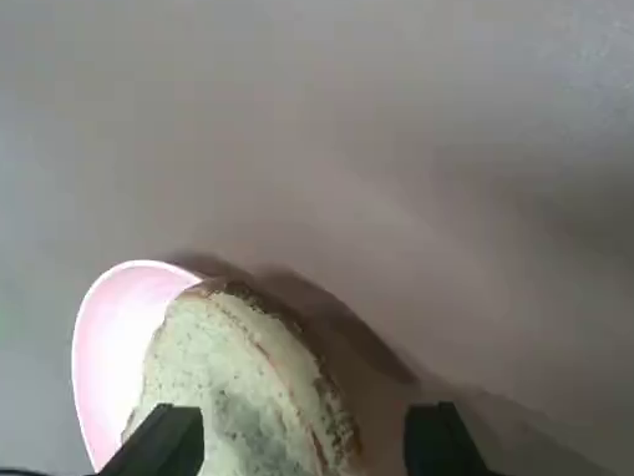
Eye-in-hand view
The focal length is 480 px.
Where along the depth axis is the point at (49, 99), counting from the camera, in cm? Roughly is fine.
32 cm
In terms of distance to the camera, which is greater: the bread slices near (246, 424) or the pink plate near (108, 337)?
the pink plate
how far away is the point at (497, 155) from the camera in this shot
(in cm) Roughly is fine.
16 cm
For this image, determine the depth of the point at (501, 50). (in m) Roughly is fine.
0.15 m
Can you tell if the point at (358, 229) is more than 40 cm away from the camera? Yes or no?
no
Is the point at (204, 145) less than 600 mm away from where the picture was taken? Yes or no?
yes
